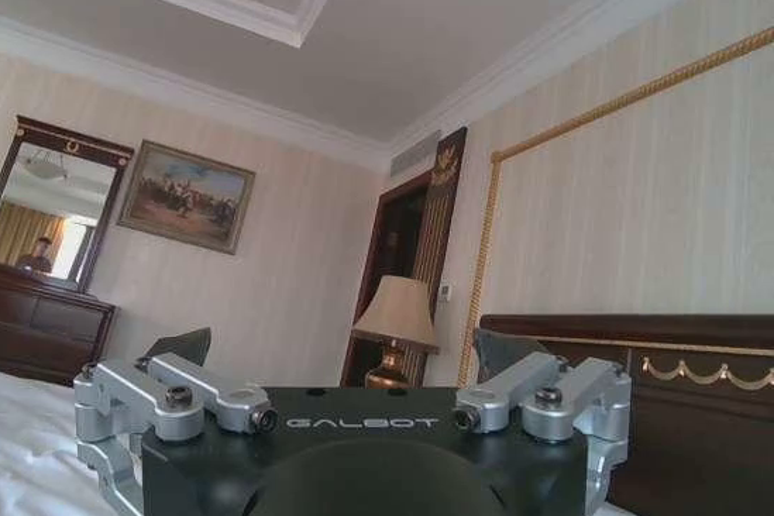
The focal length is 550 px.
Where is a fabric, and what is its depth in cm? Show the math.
Pixel: (17, 229)
Endpoints: (19, 259), (33, 209)
Size in the image = sqrt((33 - 19)**2 + (259 - 209)**2) = 52 px
True size ~ 32.0 cm
Distance from the camera = focal length * true size / size in the image = 550 * 32.0 / 52 = 338.5 cm
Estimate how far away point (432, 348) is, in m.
2.576
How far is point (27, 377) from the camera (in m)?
2.898
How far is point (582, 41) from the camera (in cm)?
226.5
